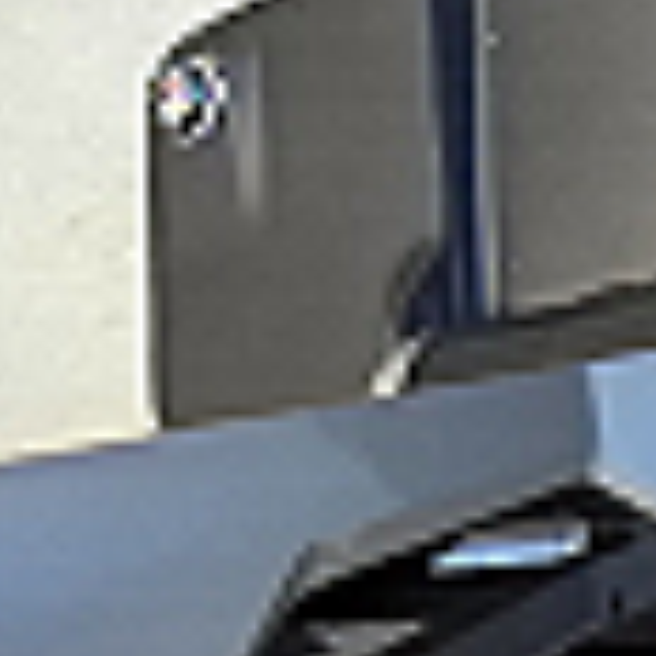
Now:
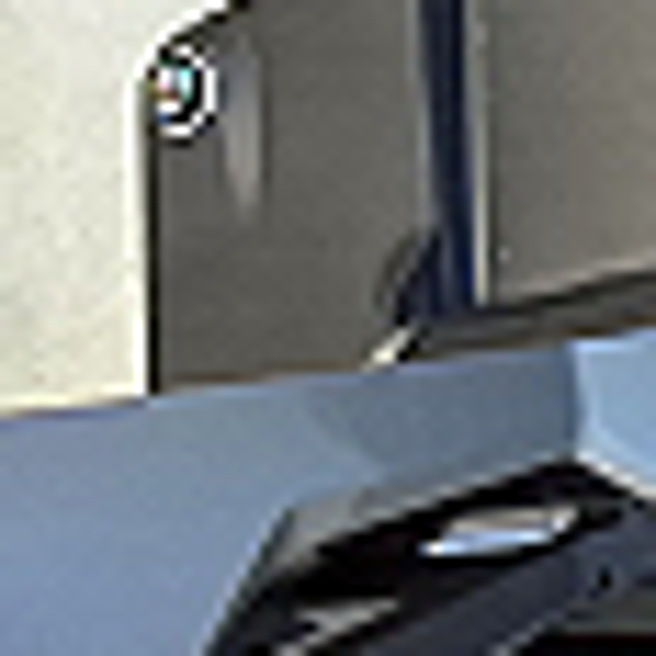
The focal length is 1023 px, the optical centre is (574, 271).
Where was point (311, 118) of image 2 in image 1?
[318, 125]
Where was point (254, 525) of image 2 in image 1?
[277, 559]
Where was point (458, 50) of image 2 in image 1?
[466, 58]
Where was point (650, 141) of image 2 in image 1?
out of view
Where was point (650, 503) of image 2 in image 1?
out of view
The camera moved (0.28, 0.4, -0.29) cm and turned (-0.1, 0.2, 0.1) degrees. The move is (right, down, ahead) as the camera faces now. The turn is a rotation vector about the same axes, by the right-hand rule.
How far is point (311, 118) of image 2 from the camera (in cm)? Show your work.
Same point in image 1: (318, 125)
Lens distortion: small
Corrected for the turn = (318, 125) rotated by (0.1, -0.2, -0.1) degrees = (314, 123)
Shift in y = 123 − 118 = 5 px, too small to triangulate
Depth by eye ≈ 57.8 cm
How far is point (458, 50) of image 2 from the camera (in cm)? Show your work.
Same point in image 1: (466, 58)
Lens distortion: small
Corrected for the turn = (466, 58) rotated by (0.1, -0.2, -0.1) degrees = (462, 56)
Shift in y = 56 − 50 = 6 px, too small to triangulate
Depth by eye ≈ 56.6 cm
